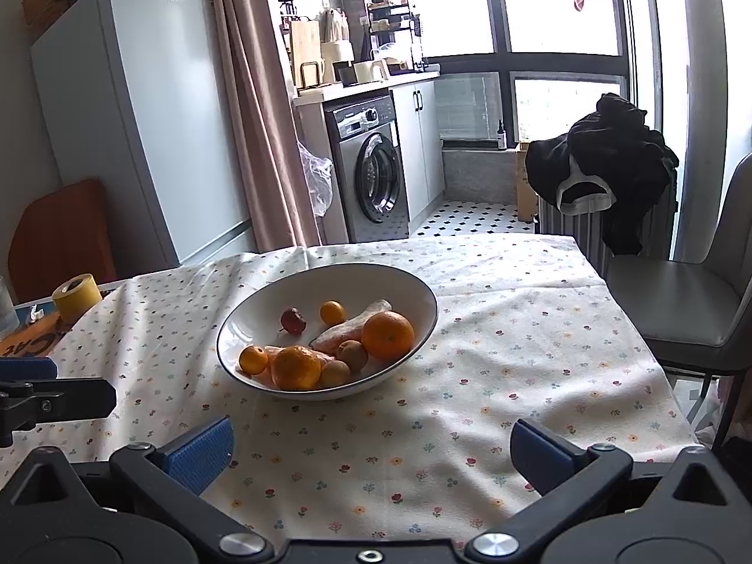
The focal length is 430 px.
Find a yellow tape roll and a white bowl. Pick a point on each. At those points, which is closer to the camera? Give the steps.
Yellow tape roll: at (79, 293), depth ≈ 56.7 cm
White bowl: at (356, 286), depth ≈ 46.8 cm
Depths: 46.8 < 56.7
Closer to the camera: white bowl
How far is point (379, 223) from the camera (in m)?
2.100
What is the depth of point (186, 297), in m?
0.570
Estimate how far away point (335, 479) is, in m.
0.288
